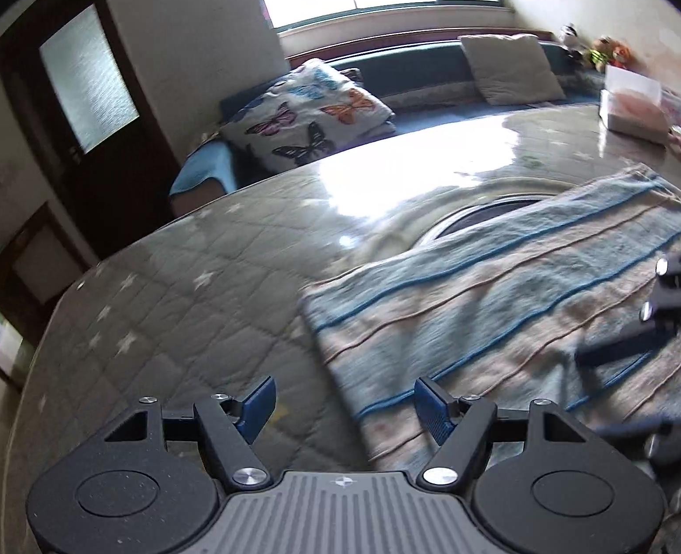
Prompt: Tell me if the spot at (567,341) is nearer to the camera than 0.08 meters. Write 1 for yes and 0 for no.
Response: 0

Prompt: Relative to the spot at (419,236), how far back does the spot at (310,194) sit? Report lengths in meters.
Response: 0.10 meters

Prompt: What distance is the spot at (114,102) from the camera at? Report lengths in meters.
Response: 1.50 meters

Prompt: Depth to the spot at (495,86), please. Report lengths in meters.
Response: 1.47 meters

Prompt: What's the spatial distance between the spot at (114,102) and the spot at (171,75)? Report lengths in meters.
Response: 0.58 meters

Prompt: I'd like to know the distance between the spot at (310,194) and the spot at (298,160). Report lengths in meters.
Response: 0.95 meters

